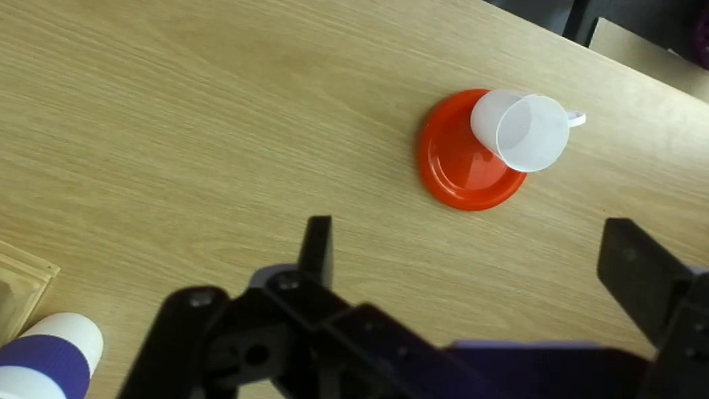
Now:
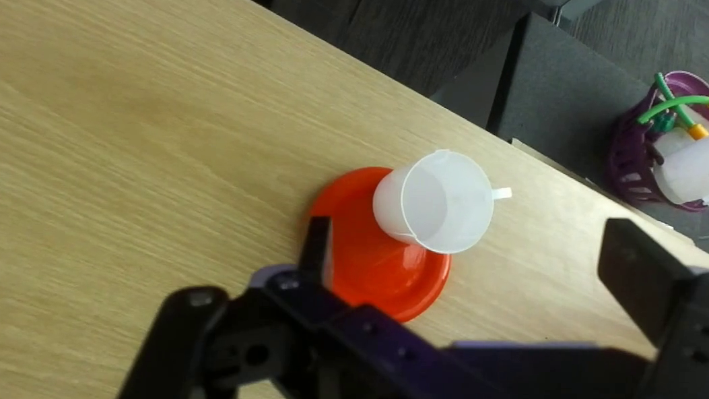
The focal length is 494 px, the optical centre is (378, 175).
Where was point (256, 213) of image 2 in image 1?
[382, 136]
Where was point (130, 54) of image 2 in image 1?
[277, 18]
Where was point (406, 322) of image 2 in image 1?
[494, 206]
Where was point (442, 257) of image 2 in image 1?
hidden
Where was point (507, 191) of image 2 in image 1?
[581, 119]
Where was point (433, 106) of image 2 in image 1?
[524, 25]
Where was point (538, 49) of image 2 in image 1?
out of view
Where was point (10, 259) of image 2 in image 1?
[231, 182]
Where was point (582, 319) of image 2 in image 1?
[637, 196]
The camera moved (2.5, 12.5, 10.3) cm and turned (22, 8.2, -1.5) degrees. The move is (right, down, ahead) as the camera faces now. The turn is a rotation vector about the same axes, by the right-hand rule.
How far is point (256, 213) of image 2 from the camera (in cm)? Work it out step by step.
Same point in image 1: (382, 136)
Lens distortion: small
Without the rotation = (382, 136) rotated by (-22, -8.2, 1.5) degrees = (307, 331)
Disparity in y = 331 − 213 = 118 px
Pixels from centre = 331 − 175 = 156 px
Depth = (focal length × move down − pixels from centre × move ahead) / disparity = (494 × 12.5 − 156 × 10.3) / 118 = (6175 − 1606.8) / 118 = 4568.2 / 118 = 38.7 cm
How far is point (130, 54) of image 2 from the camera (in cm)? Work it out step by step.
Same point in image 1: (277, 18)
Lens distortion: small
Without the rotation = (277, 18) rotated by (-22, -8.2, 1.5) degrees = (208, 207)
Disparity in y = 207 − 54 = 153 px
Pixels from centre = 207 − 175 = 32 px
Depth = (focal length × move down − pixels from centre × move ahead) / disparity = (494 × 12.5 − 32 × 10.3) / 153 = (6175 − 329.6) / 153 = 5845.4 / 153 = 38.2 cm
